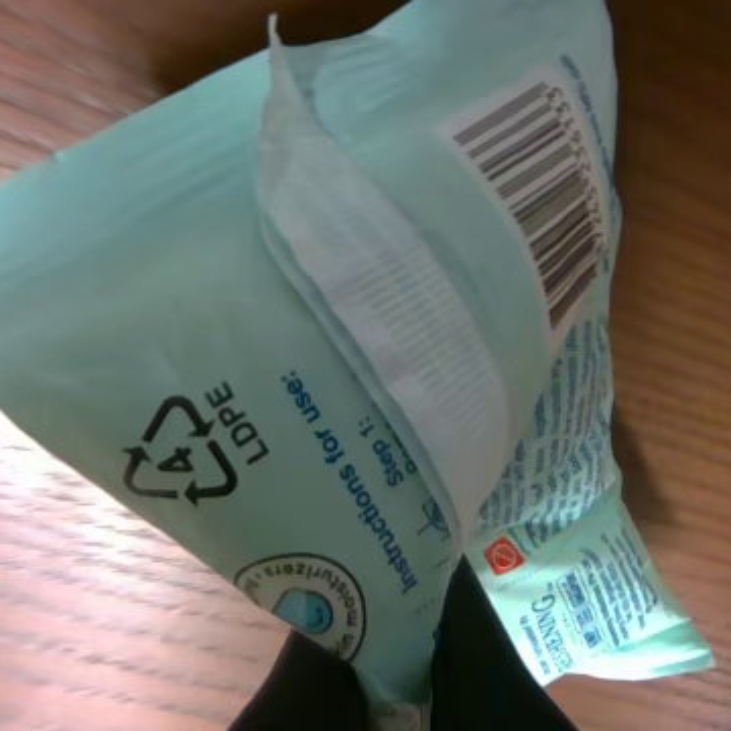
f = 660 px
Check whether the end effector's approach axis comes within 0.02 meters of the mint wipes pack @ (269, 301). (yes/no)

No

